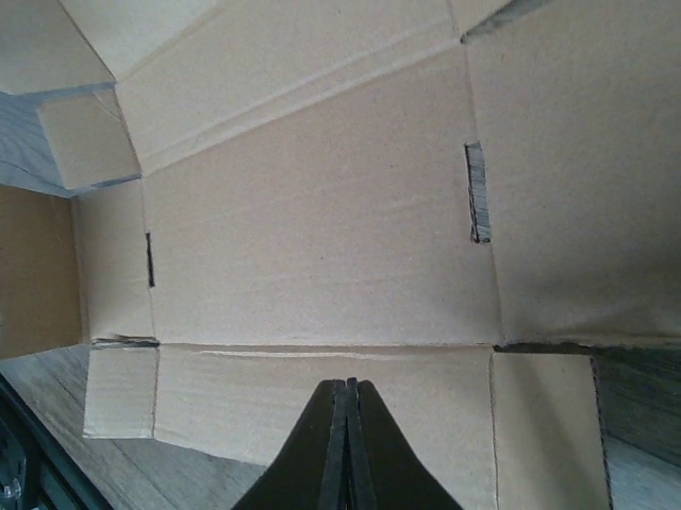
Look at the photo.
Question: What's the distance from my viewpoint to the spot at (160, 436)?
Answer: 8.5 in.

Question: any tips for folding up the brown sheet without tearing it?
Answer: bend it gently along the existing creases and go easy around the cut slots and corners.

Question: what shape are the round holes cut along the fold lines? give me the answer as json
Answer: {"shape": "narrow rectangular slots", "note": "the holes aren't round"}

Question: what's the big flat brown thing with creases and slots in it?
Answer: it's a cardboard box that's been opened out flat.

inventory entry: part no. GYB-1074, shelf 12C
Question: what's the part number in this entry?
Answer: the part number is GYB-1074.

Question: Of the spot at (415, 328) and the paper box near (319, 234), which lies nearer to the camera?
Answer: The spot at (415, 328).

